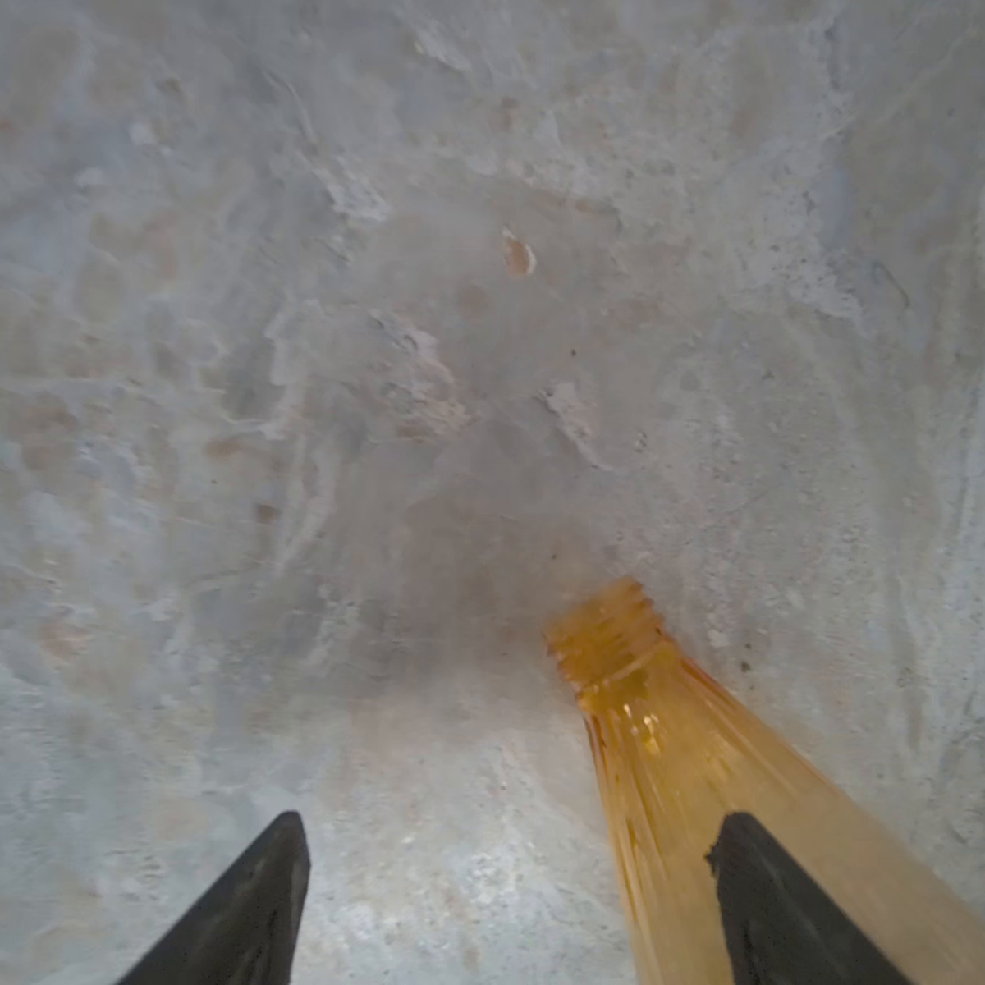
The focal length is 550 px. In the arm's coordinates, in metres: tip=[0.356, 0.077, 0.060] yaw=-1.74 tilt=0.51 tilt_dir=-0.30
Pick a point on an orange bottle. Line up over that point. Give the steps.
Orange bottle: pixel (692, 761)
Where the gripper would land: (501, 741)
Offset right in the image ≈ 0.052 m
Offset up in the image ≈ -0.005 m
Image right, in the arm's axes = (cos(yaw), sin(yaw)) = (cos(-1.74), sin(-1.74)) = (-0.168, -0.986)
Image up, in the arm's axes = (-sin(yaw), cos(yaw)) = (0.986, -0.168)
Move = offset right × image right + offset up × image up = 0.052 × (-0.168, -0.986) + (-0.005) × (0.986, -0.168) = (-0.014, -0.050) m
Target = tip + move = (0.356, 0.077) + (-0.014, -0.050) = (0.342, 0.027) m
Distance to move = √((-0.014)² + (-0.050)²) = 0.052 m
Lined up before moving (within 0.02 m)? 0.052 ≥ 0.02, so no
